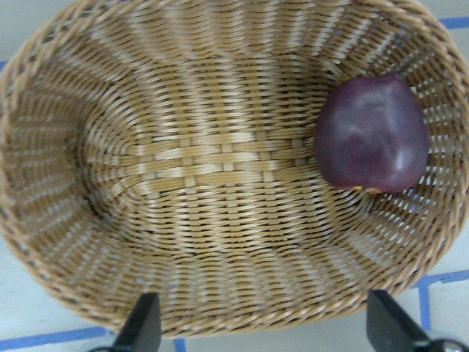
the maroon apple at (371, 141) side-to-side offset from the fingertips:
7.9 cm right
fingertip distance (the basket at (158, 172)):
16.1 cm
wrist frame vert delta from the gripper's centerline to the maroon apple at (371, 141):
7.6 cm up
fingertips to the maroon apple at (371, 141) along approach axis:
7.5 cm
